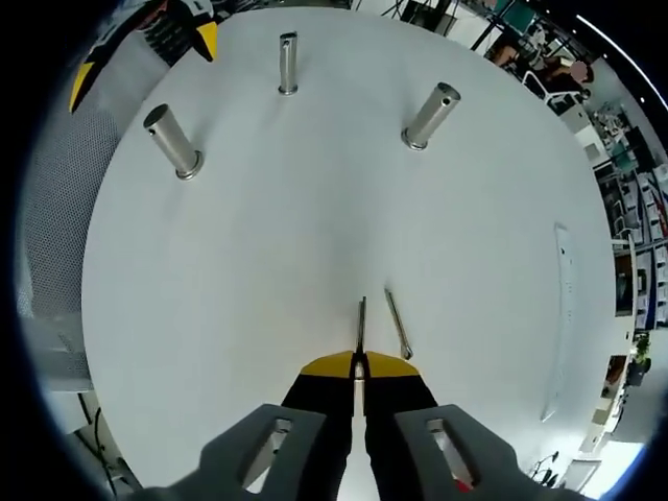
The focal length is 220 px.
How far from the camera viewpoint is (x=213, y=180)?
13.5cm

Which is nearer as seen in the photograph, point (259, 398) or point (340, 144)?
point (259, 398)

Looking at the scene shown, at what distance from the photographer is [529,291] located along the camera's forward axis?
17.4 centimetres

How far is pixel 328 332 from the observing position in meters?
0.133

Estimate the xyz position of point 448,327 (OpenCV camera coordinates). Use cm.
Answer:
(7.5, 5.4, 14.9)

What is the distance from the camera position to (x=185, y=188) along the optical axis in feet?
0.426

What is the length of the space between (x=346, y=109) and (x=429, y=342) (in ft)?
0.672

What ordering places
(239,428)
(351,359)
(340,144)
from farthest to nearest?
(340,144) → (351,359) → (239,428)

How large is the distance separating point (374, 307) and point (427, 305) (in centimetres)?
4.0

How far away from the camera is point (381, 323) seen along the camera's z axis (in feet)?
0.462

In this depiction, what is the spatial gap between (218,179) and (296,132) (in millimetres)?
71

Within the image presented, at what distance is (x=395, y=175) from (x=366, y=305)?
10.0 centimetres

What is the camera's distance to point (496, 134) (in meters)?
0.209

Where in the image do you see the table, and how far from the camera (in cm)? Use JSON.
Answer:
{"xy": [261, 261], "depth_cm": 13.3}

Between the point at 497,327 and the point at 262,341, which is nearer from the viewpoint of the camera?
the point at 262,341

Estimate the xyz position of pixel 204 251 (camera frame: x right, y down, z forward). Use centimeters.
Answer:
(-9.7, -0.3, 12.6)

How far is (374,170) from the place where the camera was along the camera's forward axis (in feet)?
0.523

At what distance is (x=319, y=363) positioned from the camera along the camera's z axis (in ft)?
0.303
